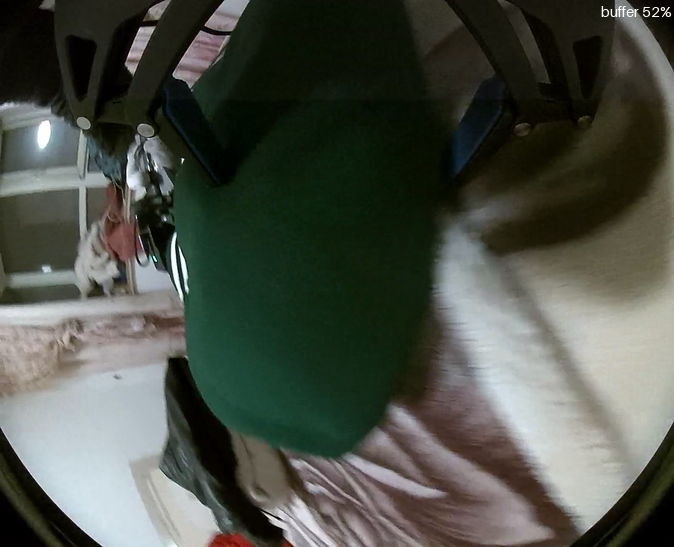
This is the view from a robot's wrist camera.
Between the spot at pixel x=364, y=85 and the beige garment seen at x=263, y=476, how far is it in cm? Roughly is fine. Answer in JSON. {"value_cm": 40}
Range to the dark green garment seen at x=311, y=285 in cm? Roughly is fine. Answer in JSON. {"value_cm": 10}
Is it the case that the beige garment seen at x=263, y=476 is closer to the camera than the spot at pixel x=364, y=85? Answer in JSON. {"value": false}
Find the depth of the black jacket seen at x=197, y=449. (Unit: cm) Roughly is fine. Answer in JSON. {"value_cm": 24}
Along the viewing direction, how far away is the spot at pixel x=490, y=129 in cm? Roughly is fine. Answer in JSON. {"value_cm": 6}
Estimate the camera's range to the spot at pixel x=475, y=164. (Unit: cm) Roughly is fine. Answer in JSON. {"value_cm": 8}
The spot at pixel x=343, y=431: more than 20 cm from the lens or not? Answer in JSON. {"value": false}
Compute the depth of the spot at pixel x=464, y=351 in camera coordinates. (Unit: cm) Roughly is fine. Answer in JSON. {"value_cm": 10}
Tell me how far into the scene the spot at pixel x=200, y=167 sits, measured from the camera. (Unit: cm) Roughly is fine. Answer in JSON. {"value_cm": 9}
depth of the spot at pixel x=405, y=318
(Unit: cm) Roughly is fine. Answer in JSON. {"value_cm": 10}
